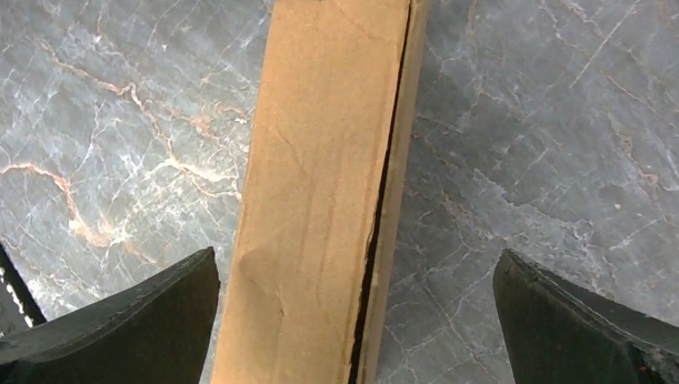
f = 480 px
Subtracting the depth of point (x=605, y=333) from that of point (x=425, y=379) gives one hundred seventy-two millimetres.
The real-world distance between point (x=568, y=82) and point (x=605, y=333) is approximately two hundred four millimetres.
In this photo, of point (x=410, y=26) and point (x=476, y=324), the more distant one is point (x=476, y=324).
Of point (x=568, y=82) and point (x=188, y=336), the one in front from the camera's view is point (x=188, y=336).
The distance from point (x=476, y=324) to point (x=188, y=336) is one hundred seventy-three millimetres.
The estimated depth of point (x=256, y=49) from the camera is two hundred sixty-seven millimetres.
